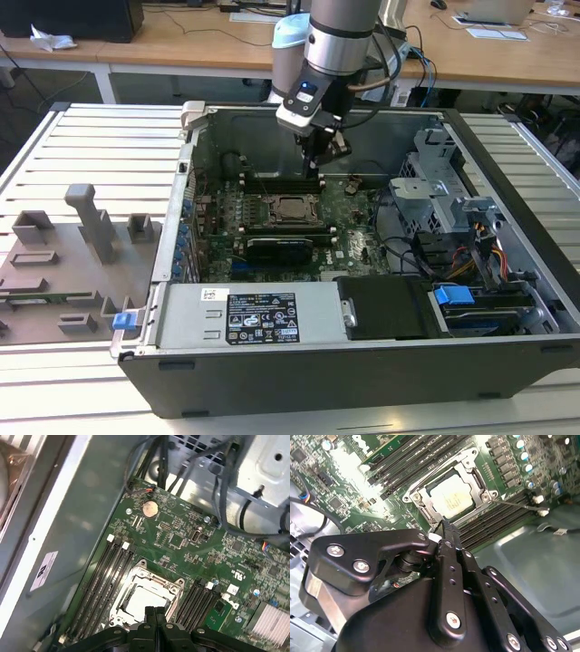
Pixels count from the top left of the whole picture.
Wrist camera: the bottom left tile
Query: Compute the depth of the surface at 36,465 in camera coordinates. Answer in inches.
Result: Its depth is about 3.3 inches.
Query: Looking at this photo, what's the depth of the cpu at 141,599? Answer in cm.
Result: The camera is 23.2 centimeters from the cpu at 141,599.
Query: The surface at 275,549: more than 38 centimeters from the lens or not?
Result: no
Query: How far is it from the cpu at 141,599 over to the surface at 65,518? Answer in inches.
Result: Close to 5.9 inches.
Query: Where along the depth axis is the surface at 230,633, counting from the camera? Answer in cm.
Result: About 24.1 centimeters from the camera.
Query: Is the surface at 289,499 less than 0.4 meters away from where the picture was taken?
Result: yes
